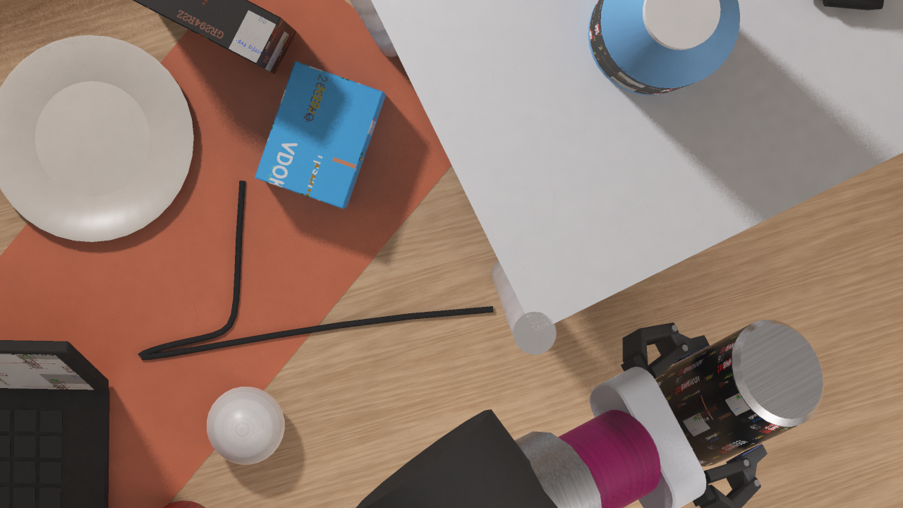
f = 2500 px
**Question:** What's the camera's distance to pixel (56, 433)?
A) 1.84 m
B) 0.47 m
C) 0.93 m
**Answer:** A

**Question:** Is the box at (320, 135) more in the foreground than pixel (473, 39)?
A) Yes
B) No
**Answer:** B

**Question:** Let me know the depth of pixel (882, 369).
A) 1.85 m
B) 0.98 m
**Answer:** A

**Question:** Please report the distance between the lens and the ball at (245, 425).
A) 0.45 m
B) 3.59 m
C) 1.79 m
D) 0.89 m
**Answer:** C

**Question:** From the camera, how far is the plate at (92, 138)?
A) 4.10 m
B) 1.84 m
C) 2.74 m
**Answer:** B

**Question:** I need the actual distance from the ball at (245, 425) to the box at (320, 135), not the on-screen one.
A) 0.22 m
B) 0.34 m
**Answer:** A

